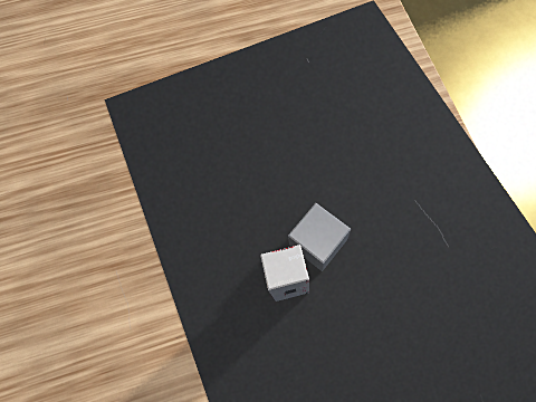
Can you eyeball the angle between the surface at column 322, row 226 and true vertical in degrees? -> 90°
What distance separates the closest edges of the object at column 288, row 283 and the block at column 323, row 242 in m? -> 0.005 m
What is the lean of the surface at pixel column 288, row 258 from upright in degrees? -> 90°
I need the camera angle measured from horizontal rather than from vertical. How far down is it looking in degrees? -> 69°
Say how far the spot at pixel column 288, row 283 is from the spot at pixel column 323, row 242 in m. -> 0.048 m
